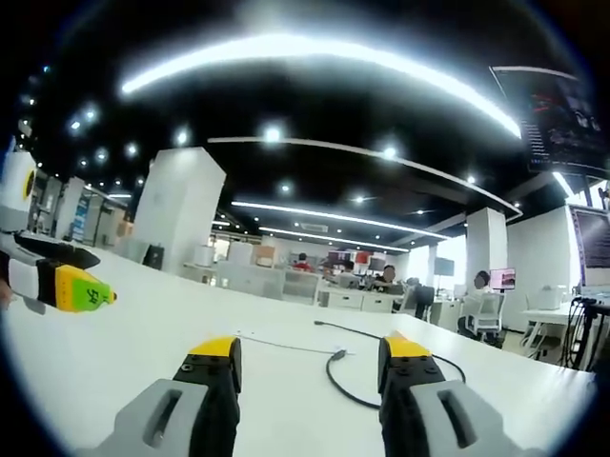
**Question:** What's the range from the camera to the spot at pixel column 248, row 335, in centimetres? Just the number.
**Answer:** 41.6

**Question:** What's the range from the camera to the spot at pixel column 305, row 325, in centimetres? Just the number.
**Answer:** 60.7

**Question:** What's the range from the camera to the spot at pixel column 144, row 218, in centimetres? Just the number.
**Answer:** 229.5

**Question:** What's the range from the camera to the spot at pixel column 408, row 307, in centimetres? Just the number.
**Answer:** 214.0

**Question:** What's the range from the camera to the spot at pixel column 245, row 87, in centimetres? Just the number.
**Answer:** 188.5

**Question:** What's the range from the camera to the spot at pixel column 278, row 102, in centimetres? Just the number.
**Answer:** 215.8

